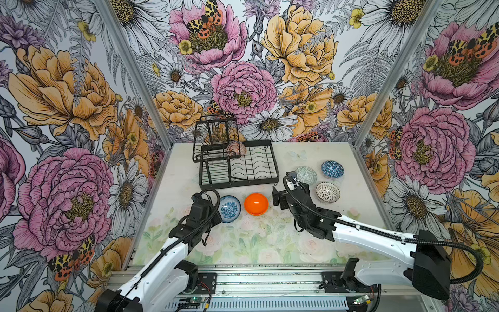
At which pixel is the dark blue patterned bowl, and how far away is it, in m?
(332, 169), 1.090 m
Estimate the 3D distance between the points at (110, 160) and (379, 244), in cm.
93.3
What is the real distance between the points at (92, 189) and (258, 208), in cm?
63.6
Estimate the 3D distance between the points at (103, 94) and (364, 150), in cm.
133.3
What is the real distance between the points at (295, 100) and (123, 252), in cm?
107.5
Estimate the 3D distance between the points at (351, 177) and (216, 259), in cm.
79.7
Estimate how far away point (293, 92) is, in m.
1.015
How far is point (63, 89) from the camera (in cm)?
58.2
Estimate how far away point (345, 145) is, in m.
1.251
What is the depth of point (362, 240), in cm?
49.8
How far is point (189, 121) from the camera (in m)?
1.145
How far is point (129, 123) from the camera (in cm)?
89.1
